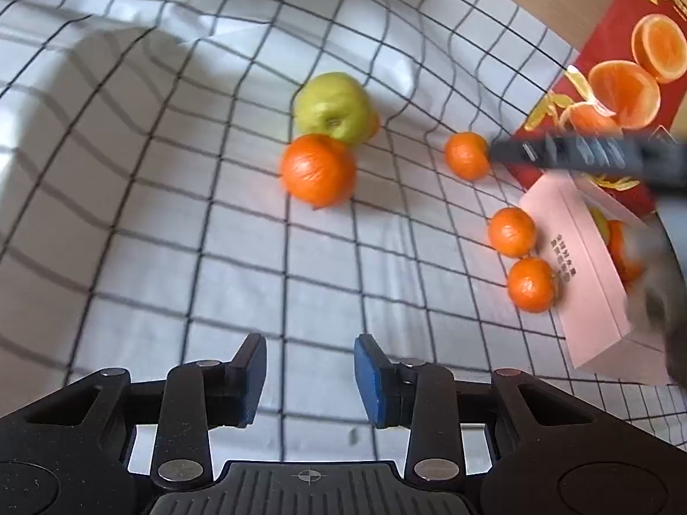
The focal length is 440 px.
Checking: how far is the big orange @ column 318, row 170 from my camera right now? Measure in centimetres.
24.8 cm
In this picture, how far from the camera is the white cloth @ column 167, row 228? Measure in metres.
0.220 m
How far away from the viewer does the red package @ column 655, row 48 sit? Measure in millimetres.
304 mm
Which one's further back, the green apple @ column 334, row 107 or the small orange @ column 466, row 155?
the small orange
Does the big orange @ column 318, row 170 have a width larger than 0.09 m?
no
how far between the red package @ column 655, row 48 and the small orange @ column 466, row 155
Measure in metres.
0.252 m
